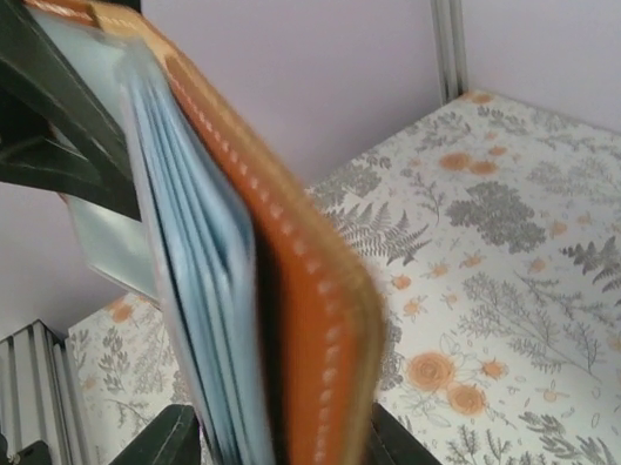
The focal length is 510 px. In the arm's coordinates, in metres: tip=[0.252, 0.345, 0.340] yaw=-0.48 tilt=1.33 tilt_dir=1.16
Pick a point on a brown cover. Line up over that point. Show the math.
Brown cover: pixel (321, 302)
Spot straight below the gripper: (279, 430)
Gap right in the image ≈ 0.019 m
Gap up in the image ≈ -0.013 m (measured in the arm's xy plane; from this camera angle, the point appears above the landing spot)
Image right, in the arm's axes = (cos(yaw), sin(yaw)) = (cos(-0.48), sin(-0.48)) = (0.887, -0.462)
Image up, in the arm's axes = (-sin(yaw), cos(yaw)) = (0.462, 0.887)
Move = gap right × image right + gap up × image up = 0.019 × (0.887, -0.462) + (-0.013) × (0.462, 0.887) = (0.011, -0.020) m
Goal = tip + move = (0.252, 0.345) + (0.011, -0.020) = (0.263, 0.325) m
Length of the move = √(0.011² + (-0.020)²) = 0.023 m
Lined up before moving (within 0.02 m)? 0.023 ≥ 0.02, so no
